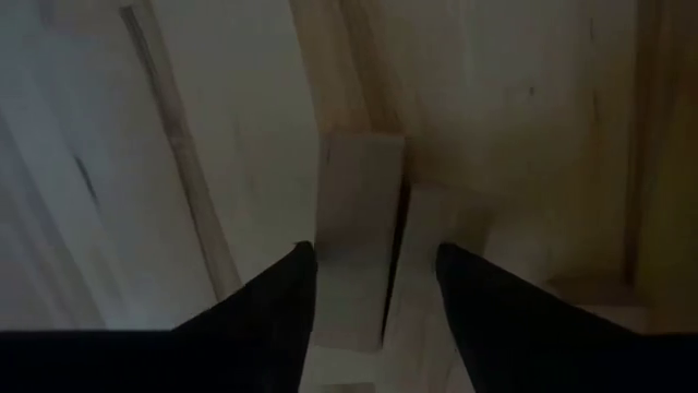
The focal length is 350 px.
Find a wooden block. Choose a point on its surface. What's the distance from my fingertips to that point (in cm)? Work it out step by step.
Where the fingertips would meet: pixel (384, 261), depth ≈ 11.0 cm
Wooden block: pixel (360, 157), depth ≈ 10.2 cm
Ahead = object depth - fingertip depth = 10.2 - 11.0 = -0.8 cm
Right of the fingertips ≈ -0.8 cm
Down from the fingertips ≈ -3.1 cm
Distance = √(ahead² + right² + down²) = √((-0.8)² + (-0.8)² + (-3.1)²) = 3.3 cm
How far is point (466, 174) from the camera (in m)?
0.111
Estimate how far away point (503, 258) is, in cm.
12.0
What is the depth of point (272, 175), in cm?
11.9
